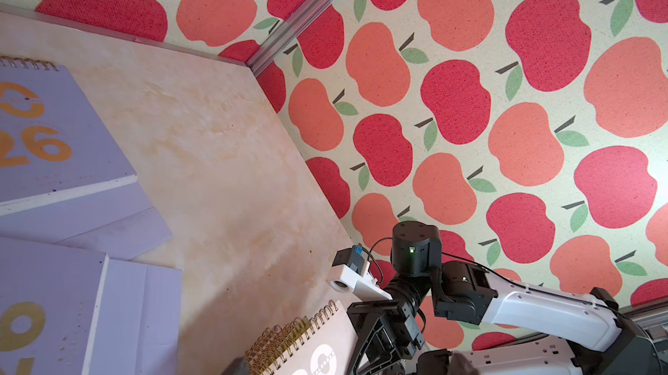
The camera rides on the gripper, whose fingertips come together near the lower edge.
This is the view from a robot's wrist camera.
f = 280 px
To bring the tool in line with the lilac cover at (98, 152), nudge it left.
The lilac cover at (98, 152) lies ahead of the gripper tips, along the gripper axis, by 0.235 meters.
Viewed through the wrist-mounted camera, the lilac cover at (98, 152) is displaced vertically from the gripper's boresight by 0.002 meters up.
